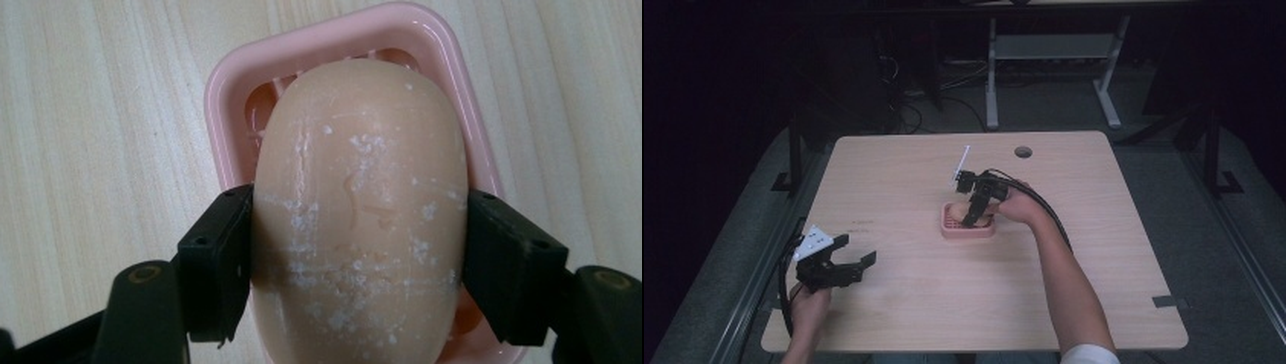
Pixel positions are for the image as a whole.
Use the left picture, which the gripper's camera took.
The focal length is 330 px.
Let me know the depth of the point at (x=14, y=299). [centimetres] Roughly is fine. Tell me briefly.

From the viewpoint of this photo, the point at (x=14, y=299) is 15cm away.

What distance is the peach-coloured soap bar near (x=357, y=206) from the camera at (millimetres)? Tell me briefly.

From the viewpoint of this photo, the peach-coloured soap bar near (x=357, y=206) is 72mm away.

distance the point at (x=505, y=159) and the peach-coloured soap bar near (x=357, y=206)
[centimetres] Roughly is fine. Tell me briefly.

The distance separating the point at (x=505, y=159) and the peach-coloured soap bar near (x=357, y=206) is roughly 9cm.

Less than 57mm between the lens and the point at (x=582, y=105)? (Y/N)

N

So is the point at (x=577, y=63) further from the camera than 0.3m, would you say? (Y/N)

N

